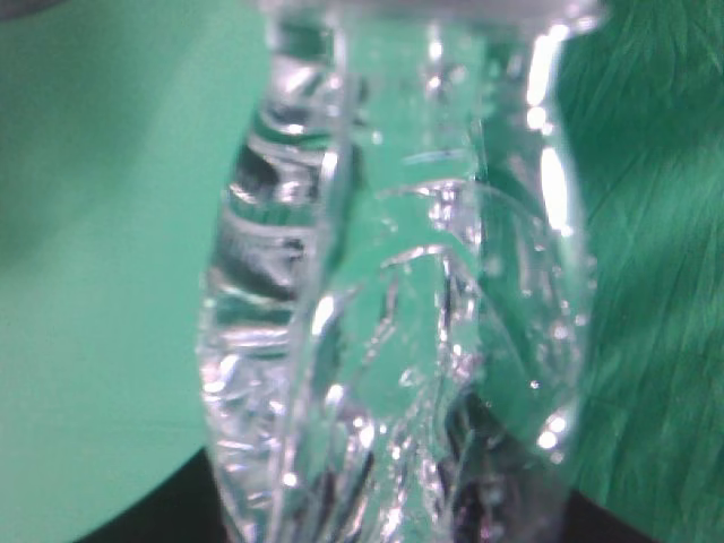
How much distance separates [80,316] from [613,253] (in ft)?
1.135

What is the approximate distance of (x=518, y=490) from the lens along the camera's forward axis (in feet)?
0.250

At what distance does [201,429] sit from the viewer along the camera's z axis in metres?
0.246

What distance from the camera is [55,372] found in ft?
0.576

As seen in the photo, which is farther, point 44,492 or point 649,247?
point 649,247

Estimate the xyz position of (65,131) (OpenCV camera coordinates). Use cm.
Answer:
(-8.5, -3.4, 15.9)

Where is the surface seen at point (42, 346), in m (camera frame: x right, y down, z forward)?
(-0.097, 0.029, 0.169)

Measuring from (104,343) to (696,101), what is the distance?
1.385ft

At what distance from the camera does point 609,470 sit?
14.19 inches

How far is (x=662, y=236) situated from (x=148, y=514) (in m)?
0.400

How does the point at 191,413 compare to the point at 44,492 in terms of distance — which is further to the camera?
the point at 191,413

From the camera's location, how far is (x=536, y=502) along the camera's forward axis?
0.241 feet

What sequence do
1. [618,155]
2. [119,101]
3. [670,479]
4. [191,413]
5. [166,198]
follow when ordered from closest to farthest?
[119,101]
[166,198]
[191,413]
[670,479]
[618,155]

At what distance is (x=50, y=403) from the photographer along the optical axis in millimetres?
177

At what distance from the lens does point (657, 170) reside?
40.4cm

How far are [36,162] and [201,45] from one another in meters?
0.071

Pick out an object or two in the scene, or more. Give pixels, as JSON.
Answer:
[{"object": "crumpled clear bottle", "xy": [396, 306]}]

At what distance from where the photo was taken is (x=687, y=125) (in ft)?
1.336
